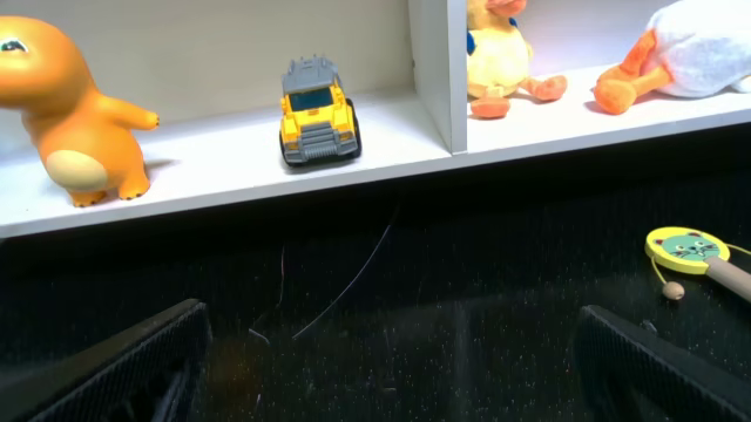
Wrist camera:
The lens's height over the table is twenty-three centimetres.
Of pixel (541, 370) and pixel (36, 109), pixel (36, 109) is higher.
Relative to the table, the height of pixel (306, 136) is thirteen centimetres.
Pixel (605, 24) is fifteen centimetres above the table.
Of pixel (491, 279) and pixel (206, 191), pixel (206, 191) is higher.
